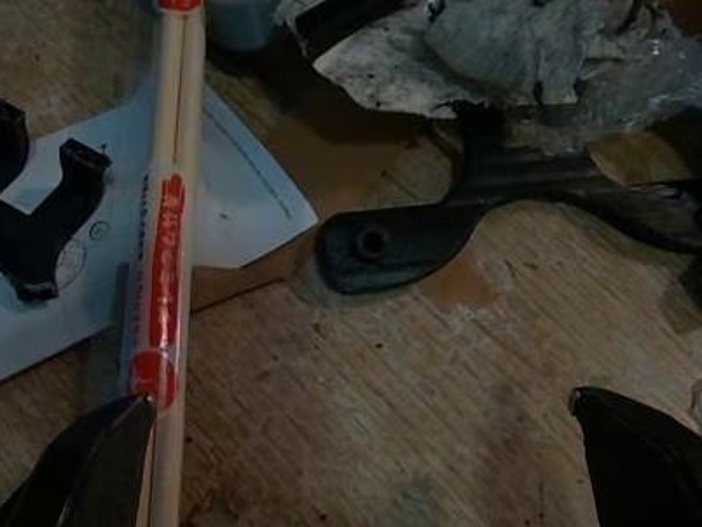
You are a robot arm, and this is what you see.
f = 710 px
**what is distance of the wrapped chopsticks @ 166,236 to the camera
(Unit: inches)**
Approximately 4.7 in.

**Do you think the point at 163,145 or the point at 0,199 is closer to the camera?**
The point at 163,145.

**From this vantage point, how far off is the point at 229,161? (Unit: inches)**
Approximately 6.6 in.

